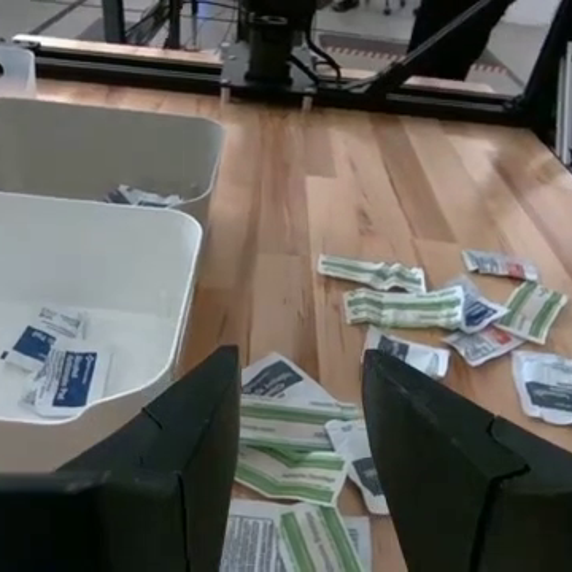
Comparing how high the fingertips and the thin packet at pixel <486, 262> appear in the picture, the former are lower.
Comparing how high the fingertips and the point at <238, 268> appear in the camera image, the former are lower.
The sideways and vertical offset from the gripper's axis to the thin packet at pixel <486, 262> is 177 millimeters to the right and 69 millimeters down.
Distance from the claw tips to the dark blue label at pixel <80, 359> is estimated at 220 millimeters.
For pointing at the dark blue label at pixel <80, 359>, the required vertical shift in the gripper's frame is down.
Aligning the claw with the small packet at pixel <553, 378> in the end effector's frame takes 177 millimeters to the right and 110 millimeters down.
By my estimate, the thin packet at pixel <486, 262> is 429 millimeters from the camera.
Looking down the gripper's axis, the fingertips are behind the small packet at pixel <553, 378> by 194 millimeters.
